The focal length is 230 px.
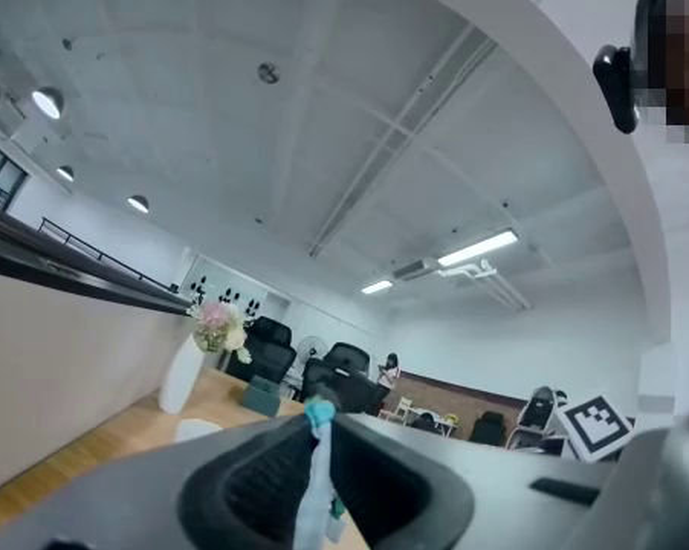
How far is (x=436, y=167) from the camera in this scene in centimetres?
258.9

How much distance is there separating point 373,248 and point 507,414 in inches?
144.97

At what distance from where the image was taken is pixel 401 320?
5.742 metres

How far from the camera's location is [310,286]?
5.581 meters

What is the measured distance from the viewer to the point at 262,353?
5.377 ft

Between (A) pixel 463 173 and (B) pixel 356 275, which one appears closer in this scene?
(A) pixel 463 173

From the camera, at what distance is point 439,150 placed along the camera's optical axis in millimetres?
2363

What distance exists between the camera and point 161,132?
10.065 feet

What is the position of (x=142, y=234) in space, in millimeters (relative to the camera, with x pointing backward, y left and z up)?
(-3986, 4404, 1022)

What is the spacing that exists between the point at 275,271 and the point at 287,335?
389.0cm

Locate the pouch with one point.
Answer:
(310, 488)

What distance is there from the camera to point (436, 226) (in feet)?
11.315

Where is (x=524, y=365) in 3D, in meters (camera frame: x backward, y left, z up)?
(-2.762, -2.647, -1.234)

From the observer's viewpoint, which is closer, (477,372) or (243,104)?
(243,104)

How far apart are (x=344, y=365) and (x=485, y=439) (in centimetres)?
291.6

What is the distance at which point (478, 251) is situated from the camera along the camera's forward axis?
8.791 feet

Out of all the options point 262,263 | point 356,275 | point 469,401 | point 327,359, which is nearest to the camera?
point 327,359

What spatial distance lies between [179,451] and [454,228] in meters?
3.746
